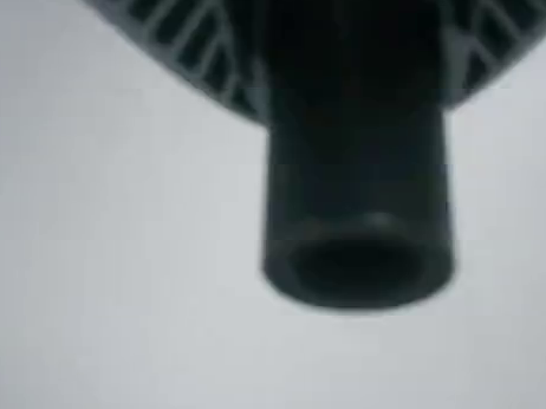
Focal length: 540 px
Query: How far is the black cylindrical sleeve located at (357, 190) away from pixel (213, 235), in meters? Answer in a sentence.
Result: The distance from the black cylindrical sleeve located at (357, 190) to pixel (213, 235) is 0.240 metres.
Query: What's the camera's distance to pixel (322, 99), in meters? Answer in a sentence.
Result: The range from the camera to pixel (322, 99) is 0.090 metres.
Query: Which is the more distant of the black cylindrical sleeve located at (357, 190) and pixel (455, 404)? Answer in a sentence.
Result: For the black cylindrical sleeve located at (357, 190) versus pixel (455, 404), the deeper object is pixel (455, 404).
Query: What's farther from the viewpoint: pixel (348, 166) or pixel (213, 235)? Answer in a sentence.
Result: Given pixel (348, 166) and pixel (213, 235), the farther one from the lens is pixel (213, 235).
Query: Q: distance between pixel (455, 404) and pixel (234, 211), in meters? Answer in a sentence.
Result: From pixel (455, 404) to pixel (234, 211) it is 0.162 metres.
